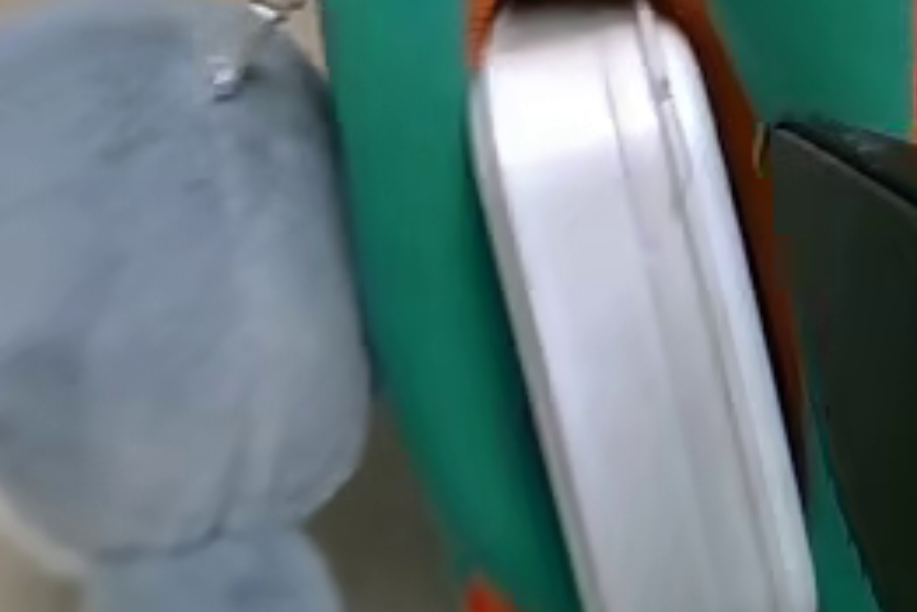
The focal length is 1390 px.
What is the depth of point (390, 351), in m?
0.20
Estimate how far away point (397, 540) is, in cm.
33.8
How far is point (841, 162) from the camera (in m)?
0.11
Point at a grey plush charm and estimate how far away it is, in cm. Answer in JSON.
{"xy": [148, 302], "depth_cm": 18.7}
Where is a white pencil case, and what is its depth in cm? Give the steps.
Location: (635, 330)
Edges: (522, 363), (757, 307)
Size in the image = √((757 − 522)² + (363 − 307)²) = 242 px
Actual size ≈ 2.9 cm
Depth = focal length × actual size / size in the image = 1390 × 2.9 / 242 = 16.7 cm
